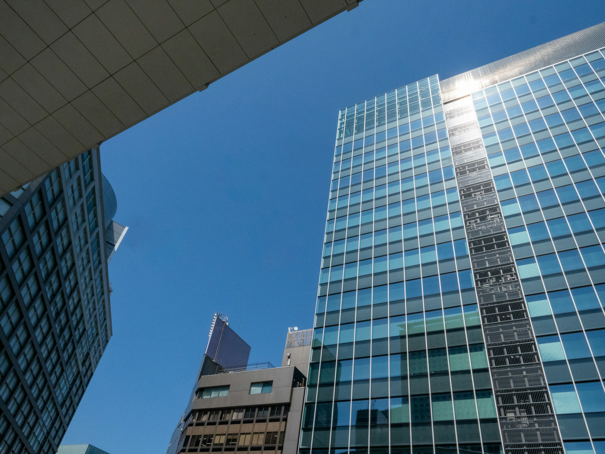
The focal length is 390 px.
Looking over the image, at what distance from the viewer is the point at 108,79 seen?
6816 millimetres

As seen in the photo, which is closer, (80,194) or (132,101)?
(132,101)

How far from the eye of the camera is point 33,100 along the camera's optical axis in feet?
22.8

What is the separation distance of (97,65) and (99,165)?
132 ft

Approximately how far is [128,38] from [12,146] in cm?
337

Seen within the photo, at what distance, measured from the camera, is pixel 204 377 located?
1789 inches

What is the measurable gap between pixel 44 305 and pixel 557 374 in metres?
47.4

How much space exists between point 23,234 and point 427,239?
36128 millimetres

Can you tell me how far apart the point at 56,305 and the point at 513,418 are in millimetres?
46754

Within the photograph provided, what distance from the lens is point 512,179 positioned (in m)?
38.3

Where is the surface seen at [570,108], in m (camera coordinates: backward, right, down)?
(-41.44, 28.51, -12.62)

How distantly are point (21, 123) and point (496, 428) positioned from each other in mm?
28452

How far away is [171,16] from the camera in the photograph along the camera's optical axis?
6.21 metres

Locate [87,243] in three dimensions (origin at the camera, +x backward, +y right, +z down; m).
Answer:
(-48.25, -26.60, 2.00)

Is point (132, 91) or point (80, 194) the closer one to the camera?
point (132, 91)

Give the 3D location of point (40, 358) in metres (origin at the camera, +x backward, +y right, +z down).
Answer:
(-45.12, -30.39, 15.24)

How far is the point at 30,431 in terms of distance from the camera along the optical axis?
1971 inches

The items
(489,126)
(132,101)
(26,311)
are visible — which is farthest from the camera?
(489,126)

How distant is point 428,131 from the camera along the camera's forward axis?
1941 inches

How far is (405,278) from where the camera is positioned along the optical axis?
35.6m

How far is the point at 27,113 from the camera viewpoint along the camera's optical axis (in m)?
7.09

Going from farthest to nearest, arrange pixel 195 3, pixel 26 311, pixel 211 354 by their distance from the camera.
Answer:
pixel 211 354 > pixel 26 311 > pixel 195 3

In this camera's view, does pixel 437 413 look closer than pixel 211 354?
Yes
